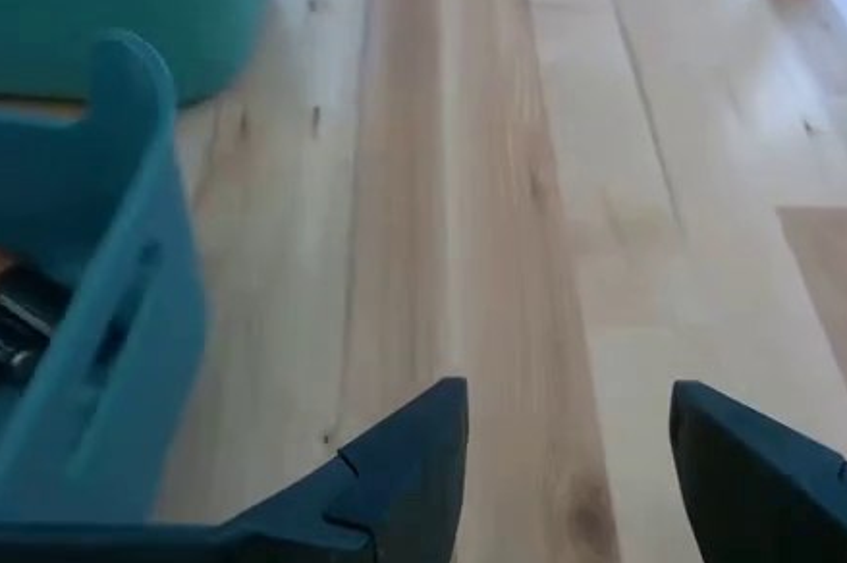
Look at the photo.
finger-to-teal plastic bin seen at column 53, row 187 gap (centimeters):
16.9
